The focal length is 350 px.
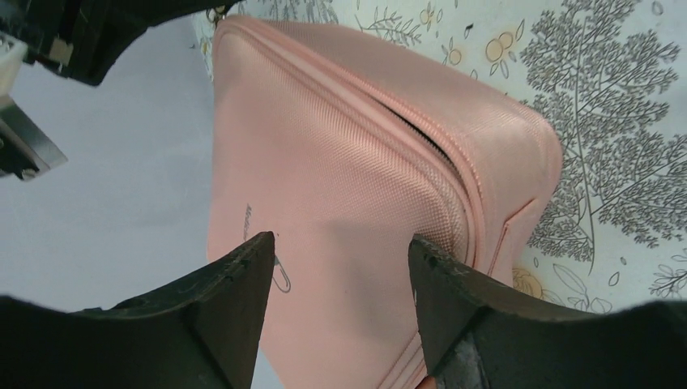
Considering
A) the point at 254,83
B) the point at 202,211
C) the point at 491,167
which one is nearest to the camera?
the point at 491,167

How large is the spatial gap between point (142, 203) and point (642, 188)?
0.458 m

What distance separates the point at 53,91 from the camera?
378mm

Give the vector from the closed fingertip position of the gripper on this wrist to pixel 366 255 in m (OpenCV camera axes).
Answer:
(0.012, 0.008, 0.016)

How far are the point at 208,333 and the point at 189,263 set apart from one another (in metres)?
0.397

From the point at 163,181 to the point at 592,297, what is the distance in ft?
1.454

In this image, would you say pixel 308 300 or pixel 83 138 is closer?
pixel 308 300

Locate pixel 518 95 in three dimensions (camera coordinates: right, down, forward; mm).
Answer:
(94, -56, 187)

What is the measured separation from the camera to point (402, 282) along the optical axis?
15.5 cm

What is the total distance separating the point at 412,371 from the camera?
0.563 feet

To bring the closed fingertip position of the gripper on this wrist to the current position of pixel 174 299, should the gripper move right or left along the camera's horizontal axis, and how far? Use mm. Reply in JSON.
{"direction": "left", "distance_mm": 36}

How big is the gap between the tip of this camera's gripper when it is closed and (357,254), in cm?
2.4

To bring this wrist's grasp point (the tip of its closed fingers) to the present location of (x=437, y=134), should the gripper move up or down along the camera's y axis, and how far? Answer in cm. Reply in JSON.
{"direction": "up", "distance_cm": 4.2}

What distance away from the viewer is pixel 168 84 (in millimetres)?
455

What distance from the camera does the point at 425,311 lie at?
12.0 centimetres

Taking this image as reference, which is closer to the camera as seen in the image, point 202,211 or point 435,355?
point 435,355

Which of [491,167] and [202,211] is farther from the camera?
[202,211]

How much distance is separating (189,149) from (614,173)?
0.449 meters

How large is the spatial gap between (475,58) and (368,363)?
0.181 m

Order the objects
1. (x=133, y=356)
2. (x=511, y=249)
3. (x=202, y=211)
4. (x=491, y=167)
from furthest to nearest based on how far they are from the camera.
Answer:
(x=202, y=211) → (x=511, y=249) → (x=491, y=167) → (x=133, y=356)

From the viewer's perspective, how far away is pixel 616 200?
0.166 meters

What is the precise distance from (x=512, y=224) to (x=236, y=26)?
0.614 feet

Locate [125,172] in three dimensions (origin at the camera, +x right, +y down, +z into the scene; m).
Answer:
(-0.260, -0.031, 0.408)

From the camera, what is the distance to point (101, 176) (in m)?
0.393

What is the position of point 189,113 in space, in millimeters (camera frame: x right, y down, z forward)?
(-209, -115, 467)

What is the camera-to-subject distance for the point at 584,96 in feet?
0.542

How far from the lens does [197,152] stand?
46.5 centimetres
